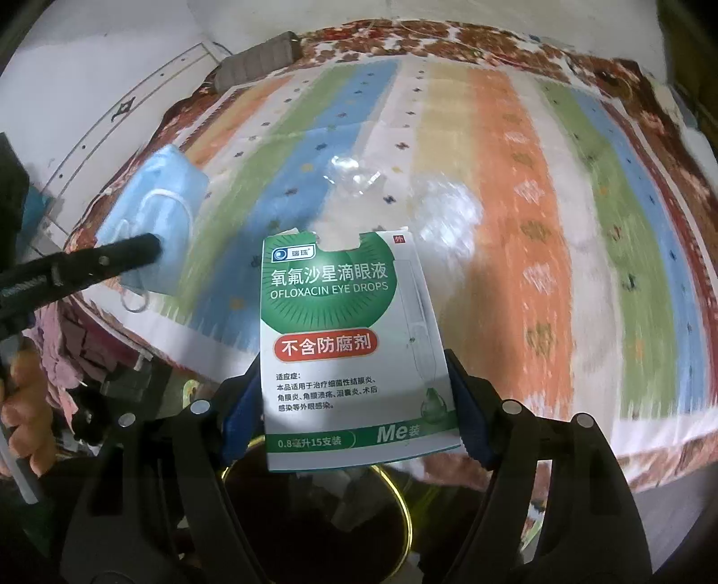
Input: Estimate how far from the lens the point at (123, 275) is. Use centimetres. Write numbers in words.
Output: Twelve centimetres
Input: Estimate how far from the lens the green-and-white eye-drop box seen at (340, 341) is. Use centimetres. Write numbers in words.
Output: Ten centimetres
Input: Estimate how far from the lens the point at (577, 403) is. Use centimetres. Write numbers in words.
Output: Eighteen centimetres
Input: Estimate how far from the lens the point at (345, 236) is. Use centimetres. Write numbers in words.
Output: Thirty-two centimetres
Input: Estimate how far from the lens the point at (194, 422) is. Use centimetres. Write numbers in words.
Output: Six centimetres
